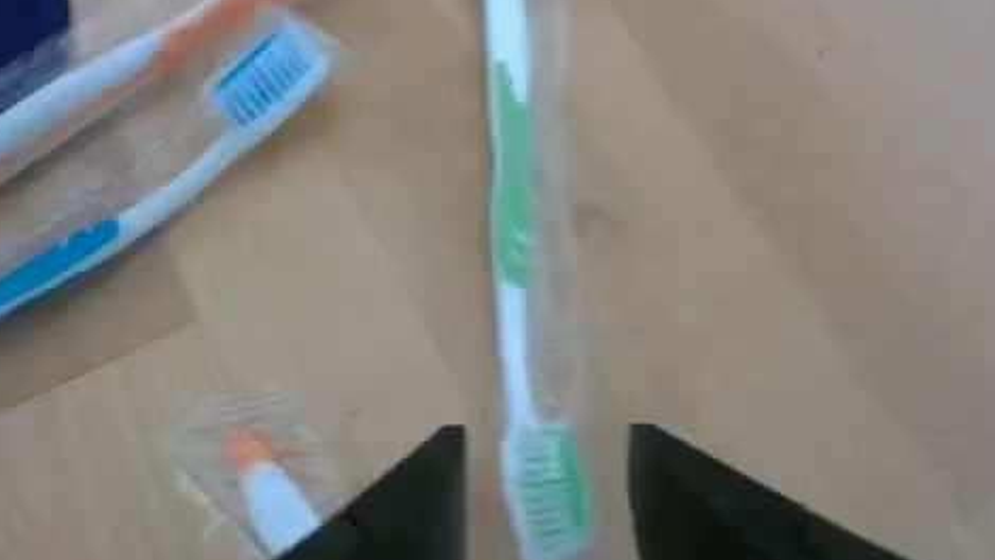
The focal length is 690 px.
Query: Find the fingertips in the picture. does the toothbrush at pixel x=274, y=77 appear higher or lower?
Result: The toothbrush at pixel x=274, y=77 is higher in the picture.
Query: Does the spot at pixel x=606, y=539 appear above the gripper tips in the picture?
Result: No.
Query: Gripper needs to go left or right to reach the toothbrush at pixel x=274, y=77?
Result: To line up with the toothbrush at pixel x=274, y=77, the gripper must shift left.
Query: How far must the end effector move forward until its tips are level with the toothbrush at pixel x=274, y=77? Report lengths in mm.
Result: Along the gripper's pointing direction, the toothbrush at pixel x=274, y=77 lies ahead of the fingertips by 83 mm.
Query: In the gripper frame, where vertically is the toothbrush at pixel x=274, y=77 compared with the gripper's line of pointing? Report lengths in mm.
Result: The TCP, moving up or down in the tool frame to center on the toothbrush at pixel x=274, y=77, needs to go 56 mm up.
